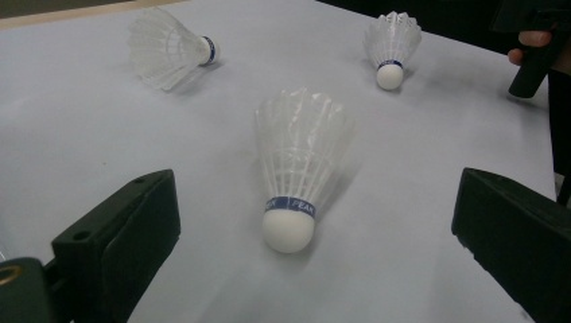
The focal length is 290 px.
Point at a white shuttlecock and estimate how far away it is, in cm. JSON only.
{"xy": [169, 50], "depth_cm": 25.0}
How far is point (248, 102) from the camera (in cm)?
25.6
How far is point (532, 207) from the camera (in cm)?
6.9
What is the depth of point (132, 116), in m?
0.22
